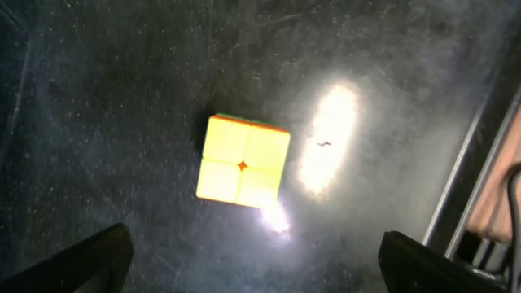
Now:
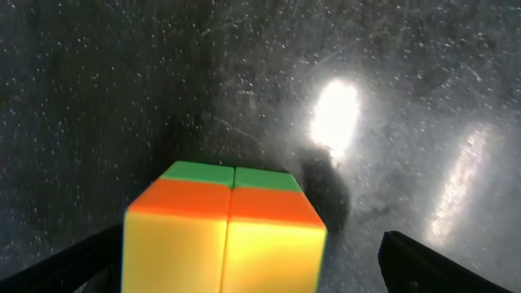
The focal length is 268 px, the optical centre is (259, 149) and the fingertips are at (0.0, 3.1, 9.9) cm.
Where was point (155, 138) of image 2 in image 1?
[207, 101]
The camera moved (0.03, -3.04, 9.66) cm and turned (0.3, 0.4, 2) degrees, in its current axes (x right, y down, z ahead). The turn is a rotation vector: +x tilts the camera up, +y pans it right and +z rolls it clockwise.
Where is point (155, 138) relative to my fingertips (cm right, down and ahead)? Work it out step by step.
Match in image 1: (207, 101)
Lens distortion: small
Corrected for the turn = (207, 101) rotated by (-0.3, -0.4, -2) degrees = (203, 104)
Disparity in x = 203 - 155 = 48 px
Pixels from centre = 203 - 259 = -56 px
Depth = (focal length × move right - pixels from centre × move ahead) / disparity = (268 × 0.03 - (-56) × 9.66) / 48 = (8.04 - (-540.96)) / 48 = 549 / 48 = 11.4 cm
Right of the camera = (x - centre x) × depth / focal length = (155 - 259) × 11.4 / 268 = -4.4 cm
Down from the camera = (y - centre y) × depth / focal length = (138 - 149) × 11.4 / 268 = -0.5 cm
From the fingertips = (right, down, depth) - fingertips = (-4.4, -0.5, 11.4) - (0.0, 3.1, 9.9) = (-4.4, -3.6, 1.5) cm
If I closed now, would that point be between the fingertips? no
